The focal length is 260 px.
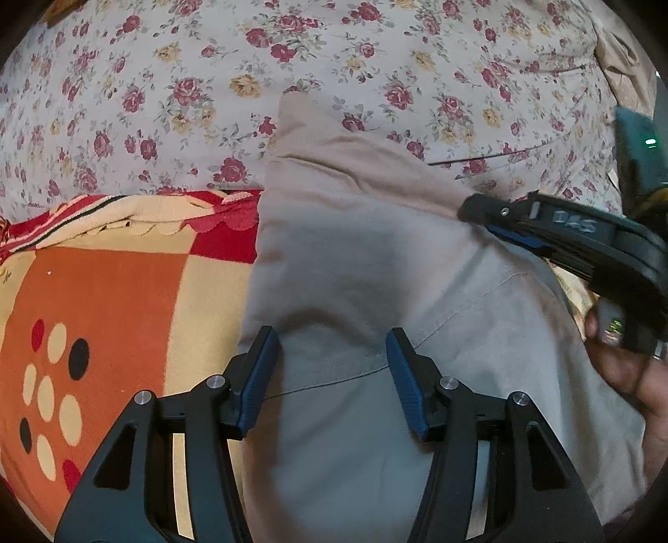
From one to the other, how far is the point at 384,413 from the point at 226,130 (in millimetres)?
239

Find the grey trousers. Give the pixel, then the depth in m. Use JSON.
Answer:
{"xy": [355, 272], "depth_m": 0.137}

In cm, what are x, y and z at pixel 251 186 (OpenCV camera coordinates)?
(-7.6, -8.3, 22.9)

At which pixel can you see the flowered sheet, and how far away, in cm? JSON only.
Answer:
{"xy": [209, 84], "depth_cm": 16.5}

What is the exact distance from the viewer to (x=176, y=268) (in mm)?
181

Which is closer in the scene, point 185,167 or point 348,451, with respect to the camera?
point 348,451

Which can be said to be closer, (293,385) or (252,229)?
(293,385)

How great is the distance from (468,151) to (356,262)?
8.07 inches

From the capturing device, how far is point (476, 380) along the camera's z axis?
106 mm

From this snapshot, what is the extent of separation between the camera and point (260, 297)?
4.92 inches

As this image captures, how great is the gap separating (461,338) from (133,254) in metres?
0.263

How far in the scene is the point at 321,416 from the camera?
0.099 meters

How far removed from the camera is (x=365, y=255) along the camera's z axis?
142 millimetres

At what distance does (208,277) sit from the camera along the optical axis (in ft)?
0.591

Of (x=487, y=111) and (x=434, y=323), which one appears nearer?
(x=434, y=323)

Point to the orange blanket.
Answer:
[105, 301]

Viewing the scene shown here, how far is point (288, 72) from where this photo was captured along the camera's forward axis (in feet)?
0.569

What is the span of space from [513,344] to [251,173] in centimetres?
24.4

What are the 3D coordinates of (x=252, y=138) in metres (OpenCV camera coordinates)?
(-0.069, -0.120, 0.198)

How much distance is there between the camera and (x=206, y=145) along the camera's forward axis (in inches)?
7.65
